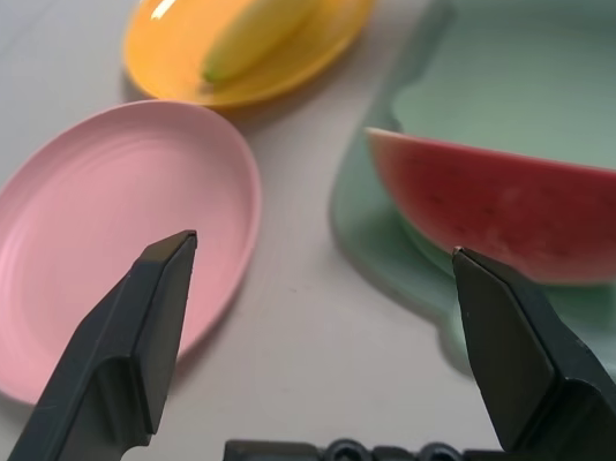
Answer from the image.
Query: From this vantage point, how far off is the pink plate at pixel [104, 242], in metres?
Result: 0.294
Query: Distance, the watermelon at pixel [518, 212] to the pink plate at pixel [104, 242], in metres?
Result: 0.245
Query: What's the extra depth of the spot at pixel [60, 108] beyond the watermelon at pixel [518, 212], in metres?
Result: 0.208
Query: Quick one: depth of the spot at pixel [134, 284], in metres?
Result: 0.093
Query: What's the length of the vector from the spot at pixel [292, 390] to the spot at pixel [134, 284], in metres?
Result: 0.149
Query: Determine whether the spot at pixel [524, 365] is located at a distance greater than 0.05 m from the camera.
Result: Yes.
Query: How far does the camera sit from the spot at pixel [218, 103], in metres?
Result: 0.309
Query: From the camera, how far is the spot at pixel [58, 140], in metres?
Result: 0.319
